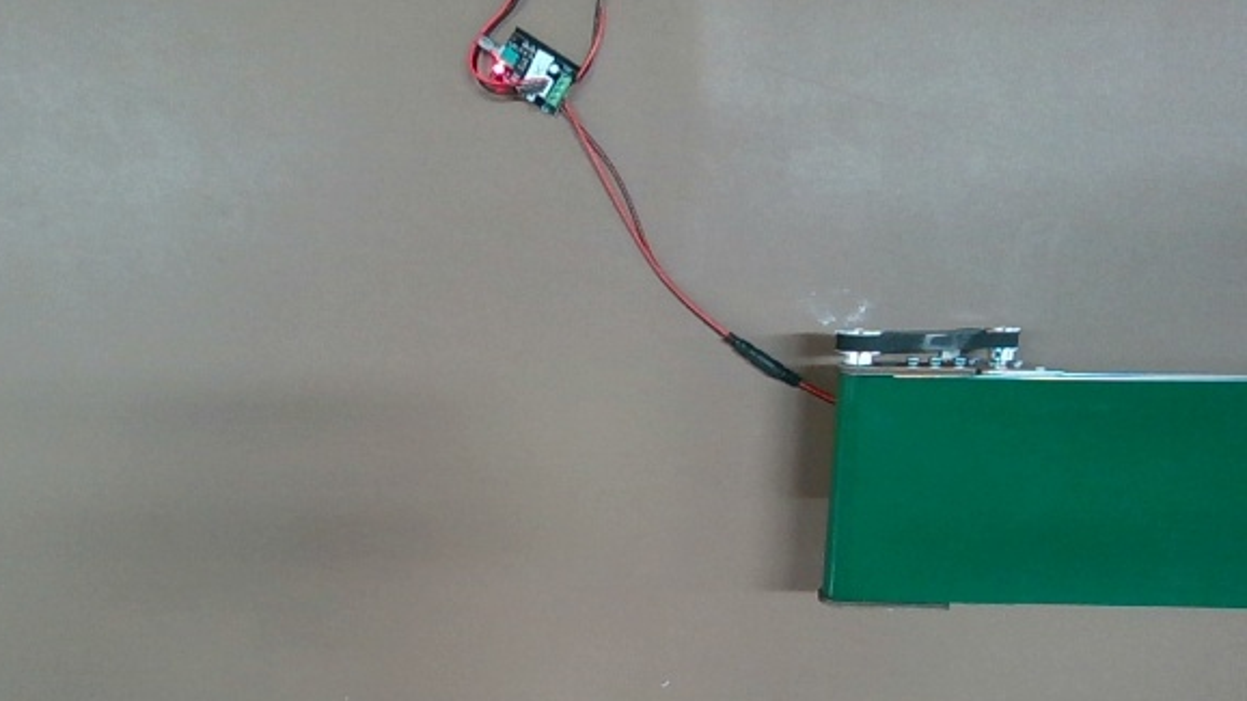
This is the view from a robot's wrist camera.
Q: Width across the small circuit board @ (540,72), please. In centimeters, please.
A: 3.3 centimeters
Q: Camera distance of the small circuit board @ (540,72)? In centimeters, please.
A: 53.3 centimeters
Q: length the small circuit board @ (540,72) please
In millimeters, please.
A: 48 millimeters
